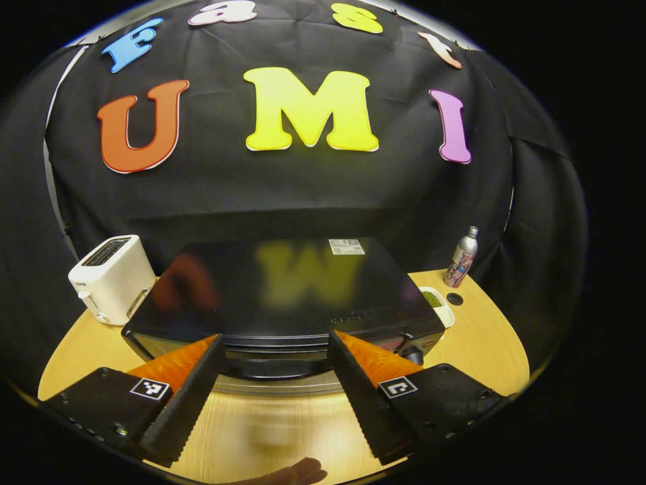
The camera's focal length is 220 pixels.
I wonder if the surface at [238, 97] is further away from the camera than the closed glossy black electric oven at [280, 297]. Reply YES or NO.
YES

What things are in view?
black boxy appliance, white toaster, bottle, table, colorful letters, black curtain

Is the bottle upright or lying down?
upright

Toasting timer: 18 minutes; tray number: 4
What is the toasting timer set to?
18 minutes

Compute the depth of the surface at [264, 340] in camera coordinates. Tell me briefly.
140 mm.

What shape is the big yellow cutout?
Letter M

